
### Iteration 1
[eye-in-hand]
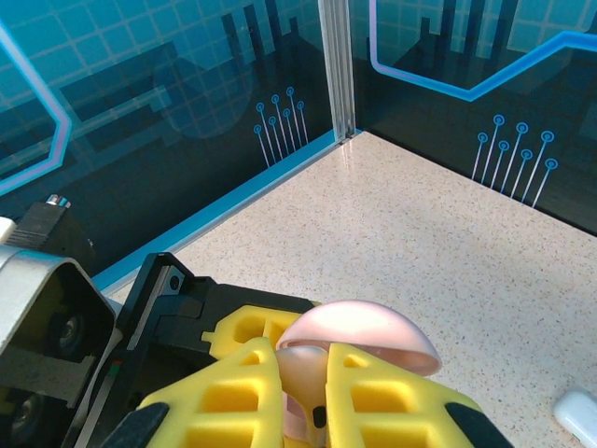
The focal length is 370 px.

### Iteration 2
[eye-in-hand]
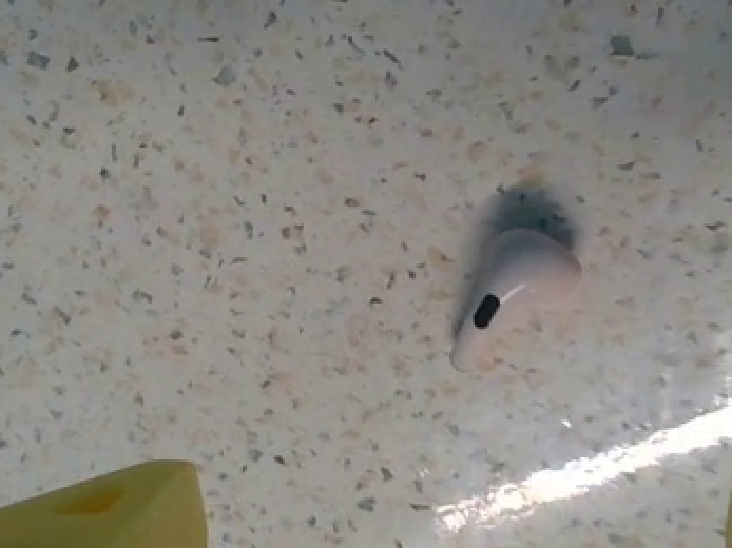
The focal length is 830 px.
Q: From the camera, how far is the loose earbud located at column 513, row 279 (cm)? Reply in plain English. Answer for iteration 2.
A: Roughly 13.7cm.
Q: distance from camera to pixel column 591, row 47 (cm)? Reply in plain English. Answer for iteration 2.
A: The camera is 13.0cm from pixel column 591, row 47.

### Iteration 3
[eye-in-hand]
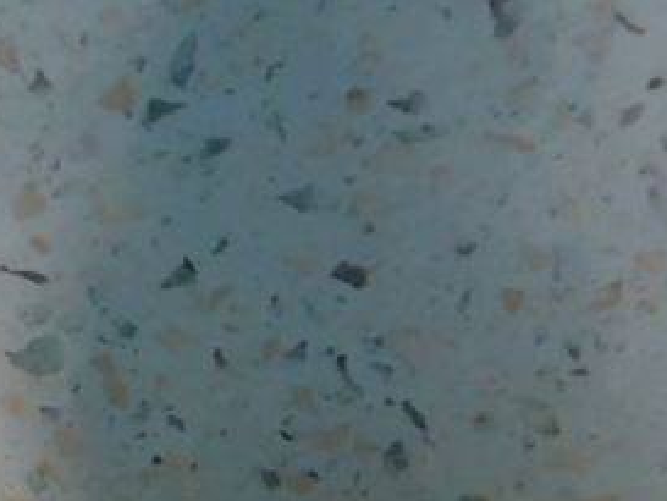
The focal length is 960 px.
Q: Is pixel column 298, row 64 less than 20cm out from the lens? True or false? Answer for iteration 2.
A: True.
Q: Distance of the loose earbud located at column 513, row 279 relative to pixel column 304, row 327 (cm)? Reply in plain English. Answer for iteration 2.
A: Close to 5.0cm.

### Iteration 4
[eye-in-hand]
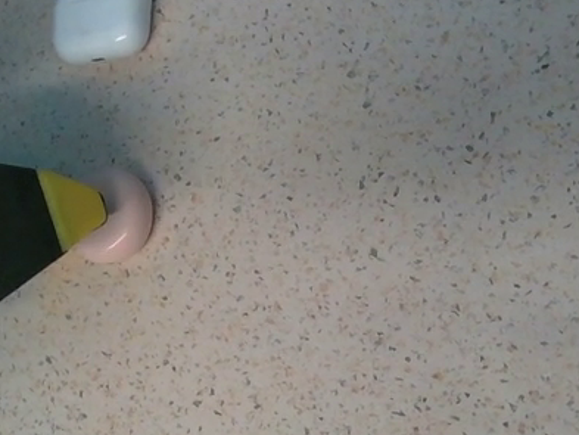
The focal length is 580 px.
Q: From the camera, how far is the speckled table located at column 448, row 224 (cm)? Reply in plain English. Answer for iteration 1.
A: Roughly 59.9cm from the viewpoint.
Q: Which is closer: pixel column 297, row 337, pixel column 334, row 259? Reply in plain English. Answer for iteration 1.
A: Pretty sure it's pixel column 297, row 337.
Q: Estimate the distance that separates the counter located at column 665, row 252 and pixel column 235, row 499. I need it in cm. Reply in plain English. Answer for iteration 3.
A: Approximately 4.2cm.
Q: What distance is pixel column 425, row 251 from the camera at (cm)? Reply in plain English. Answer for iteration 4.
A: Estimated at 24.2cm.
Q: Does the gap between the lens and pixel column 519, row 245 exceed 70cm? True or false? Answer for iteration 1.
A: False.
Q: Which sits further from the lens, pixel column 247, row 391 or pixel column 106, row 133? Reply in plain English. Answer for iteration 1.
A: Looks like pixel column 106, row 133.
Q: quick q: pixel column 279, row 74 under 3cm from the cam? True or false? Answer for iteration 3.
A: False.
